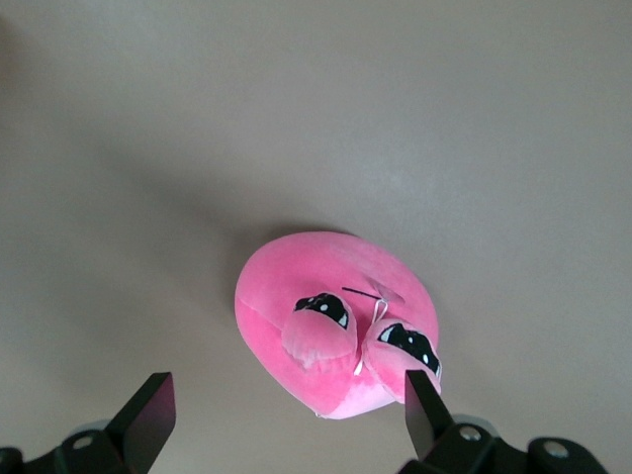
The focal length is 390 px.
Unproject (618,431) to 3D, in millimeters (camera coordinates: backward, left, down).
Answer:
(-438, -340, 219)

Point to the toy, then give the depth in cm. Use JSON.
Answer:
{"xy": [329, 320], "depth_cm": 24.1}

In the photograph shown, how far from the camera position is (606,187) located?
40.1 centimetres

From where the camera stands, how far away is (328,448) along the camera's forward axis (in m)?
0.452

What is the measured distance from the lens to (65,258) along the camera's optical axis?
0.430m

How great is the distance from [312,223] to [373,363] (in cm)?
19.7

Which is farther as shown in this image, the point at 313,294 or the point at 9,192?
the point at 9,192

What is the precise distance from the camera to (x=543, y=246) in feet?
1.349

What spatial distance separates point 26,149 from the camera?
41.4 centimetres

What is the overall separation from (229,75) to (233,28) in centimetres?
4.5

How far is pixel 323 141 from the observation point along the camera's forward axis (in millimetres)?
403

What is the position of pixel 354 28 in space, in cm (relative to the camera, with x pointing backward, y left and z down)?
(-38.7, -3.8, -20.8)

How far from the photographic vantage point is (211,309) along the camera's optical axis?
43.3 cm

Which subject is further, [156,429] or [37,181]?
[37,181]

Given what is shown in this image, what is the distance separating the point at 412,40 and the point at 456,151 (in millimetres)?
118

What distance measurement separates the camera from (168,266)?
42.7 centimetres

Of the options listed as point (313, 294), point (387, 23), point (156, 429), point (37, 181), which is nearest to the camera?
point (156, 429)

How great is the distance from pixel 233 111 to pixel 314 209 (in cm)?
13.2
